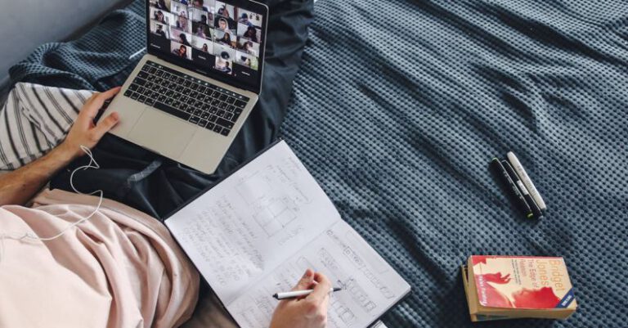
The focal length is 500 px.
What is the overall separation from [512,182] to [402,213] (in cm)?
23

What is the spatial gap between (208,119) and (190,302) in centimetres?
36

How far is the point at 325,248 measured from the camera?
918 millimetres

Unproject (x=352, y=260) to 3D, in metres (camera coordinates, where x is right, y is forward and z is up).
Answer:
(0.07, 0.91, -0.18)

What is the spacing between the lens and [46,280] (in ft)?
2.34

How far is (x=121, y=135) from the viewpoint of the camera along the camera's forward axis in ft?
3.30

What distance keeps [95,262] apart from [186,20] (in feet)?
1.63

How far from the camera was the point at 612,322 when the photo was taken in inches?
34.3

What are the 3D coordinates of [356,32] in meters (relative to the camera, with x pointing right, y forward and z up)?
(0.10, 1.20, 0.32)

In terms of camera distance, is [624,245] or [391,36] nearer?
[624,245]

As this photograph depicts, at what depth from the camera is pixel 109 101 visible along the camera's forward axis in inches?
41.2

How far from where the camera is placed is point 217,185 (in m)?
0.95

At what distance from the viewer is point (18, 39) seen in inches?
52.2

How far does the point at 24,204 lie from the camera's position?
973mm

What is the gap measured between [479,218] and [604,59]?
0.51 meters

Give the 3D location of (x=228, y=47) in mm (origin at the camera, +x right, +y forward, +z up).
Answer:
(-169, 983, 231)

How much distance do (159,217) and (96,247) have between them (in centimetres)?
15

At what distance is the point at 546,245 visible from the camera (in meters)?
0.94

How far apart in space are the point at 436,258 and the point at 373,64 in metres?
0.48
